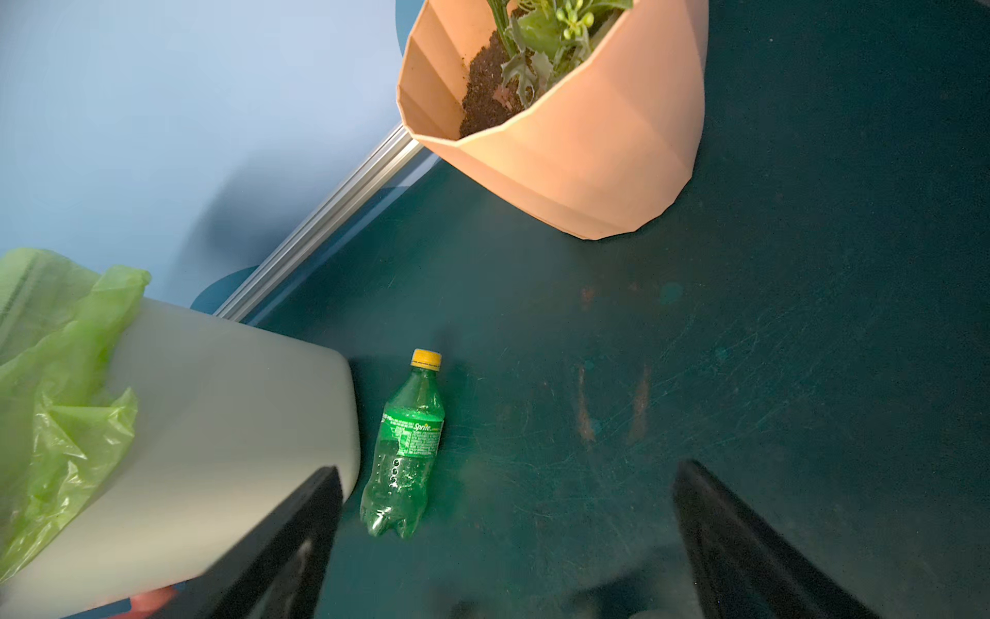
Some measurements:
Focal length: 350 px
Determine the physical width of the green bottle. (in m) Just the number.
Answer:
0.057
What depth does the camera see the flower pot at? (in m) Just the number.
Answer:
0.199
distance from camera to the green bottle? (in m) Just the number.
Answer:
0.315
